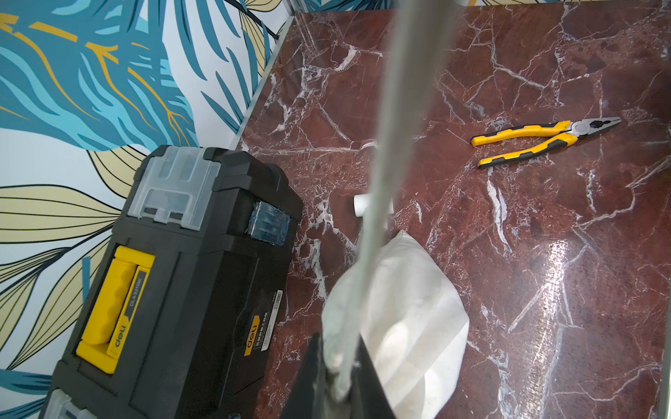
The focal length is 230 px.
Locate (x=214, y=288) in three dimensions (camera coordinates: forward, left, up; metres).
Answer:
(0.261, 0.134, -0.083)

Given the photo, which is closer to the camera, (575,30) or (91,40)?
(91,40)

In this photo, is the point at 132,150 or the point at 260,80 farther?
the point at 260,80

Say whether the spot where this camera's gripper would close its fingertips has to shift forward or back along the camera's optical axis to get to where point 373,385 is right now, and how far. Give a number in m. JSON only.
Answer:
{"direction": "back", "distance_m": 0.030}

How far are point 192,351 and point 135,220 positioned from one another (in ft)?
0.579

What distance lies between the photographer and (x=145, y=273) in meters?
0.277

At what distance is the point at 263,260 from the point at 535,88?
49.2 centimetres

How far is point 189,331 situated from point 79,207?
29.0cm

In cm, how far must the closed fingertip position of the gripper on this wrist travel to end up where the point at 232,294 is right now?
23.2

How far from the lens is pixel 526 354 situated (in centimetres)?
29.3

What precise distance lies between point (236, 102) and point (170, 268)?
426mm

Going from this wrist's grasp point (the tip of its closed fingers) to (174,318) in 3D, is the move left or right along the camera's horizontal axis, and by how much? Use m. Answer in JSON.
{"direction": "left", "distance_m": 0.169}

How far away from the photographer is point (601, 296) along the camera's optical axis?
0.287 m

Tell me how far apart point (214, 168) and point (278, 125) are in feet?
0.878

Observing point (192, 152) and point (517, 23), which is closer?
point (192, 152)

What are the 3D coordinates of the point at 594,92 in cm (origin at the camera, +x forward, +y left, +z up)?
(35.1, -38.8, 16.3)

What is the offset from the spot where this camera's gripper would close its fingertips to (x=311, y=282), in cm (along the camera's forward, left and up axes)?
(30.4, 4.0, -6.7)

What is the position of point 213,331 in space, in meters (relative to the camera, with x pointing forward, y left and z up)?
(0.264, 0.138, -0.130)

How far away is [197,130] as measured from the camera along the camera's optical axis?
0.494 m

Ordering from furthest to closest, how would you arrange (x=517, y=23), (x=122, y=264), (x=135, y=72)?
(x=517, y=23)
(x=135, y=72)
(x=122, y=264)

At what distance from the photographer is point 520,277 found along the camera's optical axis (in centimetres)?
31.6

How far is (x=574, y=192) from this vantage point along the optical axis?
324 millimetres

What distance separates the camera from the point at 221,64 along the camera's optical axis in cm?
50.7

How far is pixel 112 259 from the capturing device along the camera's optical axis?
0.303 meters

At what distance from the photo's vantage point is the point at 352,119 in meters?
0.467

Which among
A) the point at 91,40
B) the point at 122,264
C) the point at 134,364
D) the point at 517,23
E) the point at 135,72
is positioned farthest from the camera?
the point at 517,23

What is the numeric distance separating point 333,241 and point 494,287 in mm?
243
